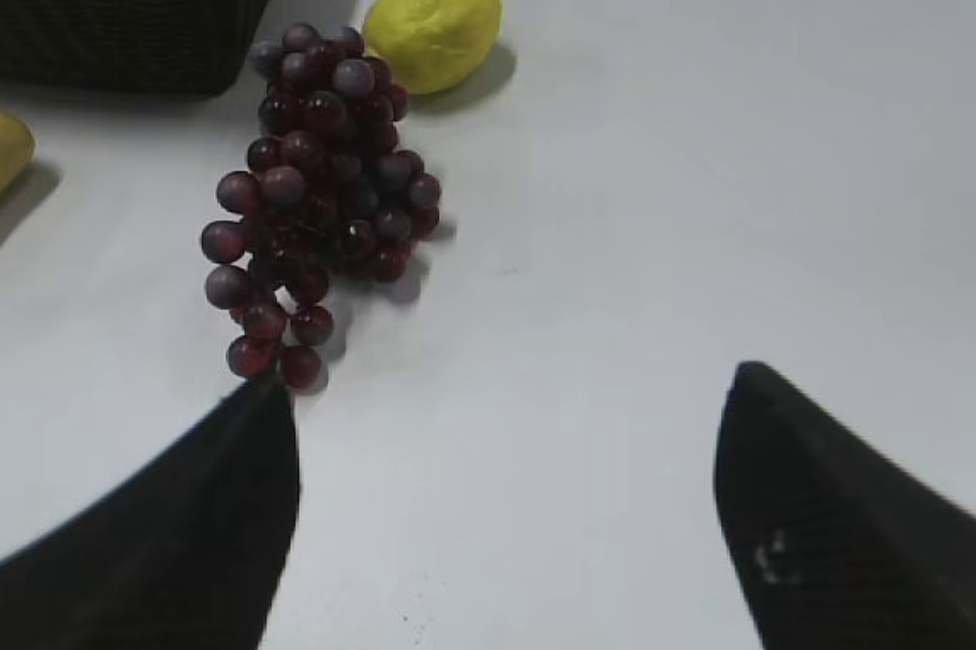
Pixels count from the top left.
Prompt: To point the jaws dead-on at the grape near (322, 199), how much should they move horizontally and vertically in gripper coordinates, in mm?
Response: 77 mm left; 49 mm down

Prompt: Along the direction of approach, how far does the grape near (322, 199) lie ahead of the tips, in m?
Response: 0.237 m

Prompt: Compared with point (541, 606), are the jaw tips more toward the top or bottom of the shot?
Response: top

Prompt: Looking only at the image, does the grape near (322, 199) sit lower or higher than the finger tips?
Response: higher

